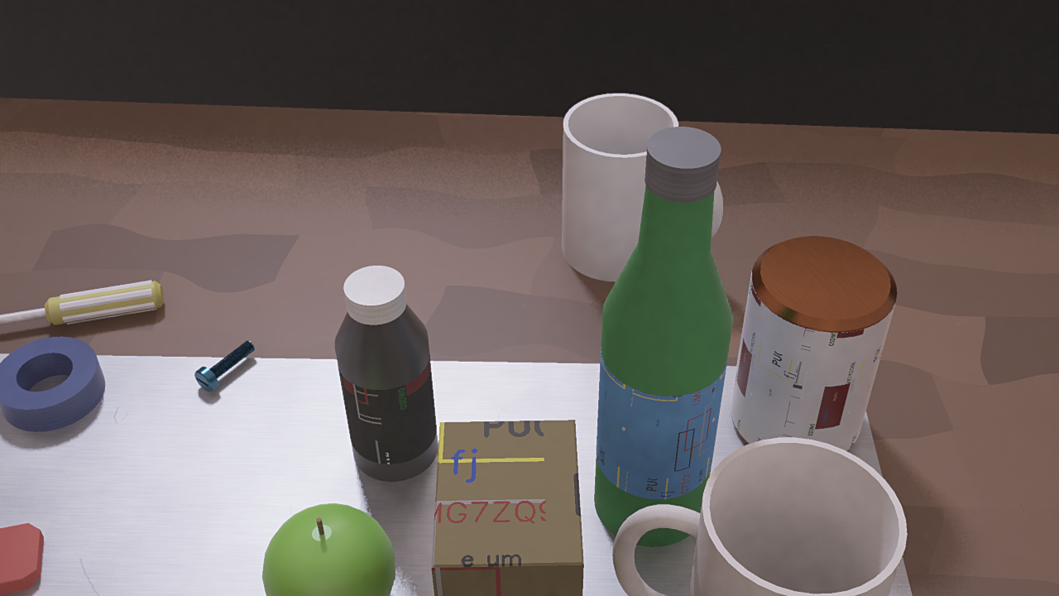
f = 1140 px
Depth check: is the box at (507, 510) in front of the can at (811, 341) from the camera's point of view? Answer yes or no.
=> yes
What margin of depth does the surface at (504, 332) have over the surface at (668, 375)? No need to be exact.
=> About 209 millimetres.
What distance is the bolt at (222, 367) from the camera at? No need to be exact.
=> Around 686 millimetres.
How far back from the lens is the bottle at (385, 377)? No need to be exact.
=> Maybe 578 millimetres.
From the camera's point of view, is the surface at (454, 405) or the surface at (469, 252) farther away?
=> Looks like the surface at (469, 252).
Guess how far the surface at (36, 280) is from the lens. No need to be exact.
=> Roughly 764 millimetres.
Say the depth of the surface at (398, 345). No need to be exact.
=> It's roughly 574 millimetres from the lens.
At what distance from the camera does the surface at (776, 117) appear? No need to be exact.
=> Depth: 1099 millimetres.
